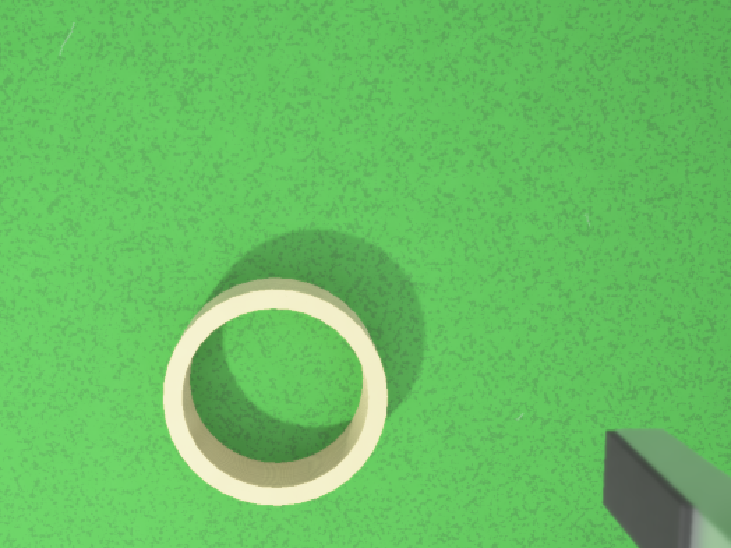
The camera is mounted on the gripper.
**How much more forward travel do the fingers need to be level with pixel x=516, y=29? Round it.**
About 20 centimetres.

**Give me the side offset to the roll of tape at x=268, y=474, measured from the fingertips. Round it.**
Left by 1 centimetre.

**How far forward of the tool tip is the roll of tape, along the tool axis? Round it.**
About 18 centimetres.

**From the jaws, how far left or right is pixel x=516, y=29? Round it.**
Right by 9 centimetres.

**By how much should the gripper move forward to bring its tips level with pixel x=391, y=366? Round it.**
About 20 centimetres.

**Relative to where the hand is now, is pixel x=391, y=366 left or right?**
Right.

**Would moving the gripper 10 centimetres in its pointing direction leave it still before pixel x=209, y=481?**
Yes.

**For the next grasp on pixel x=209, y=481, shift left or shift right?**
Left.

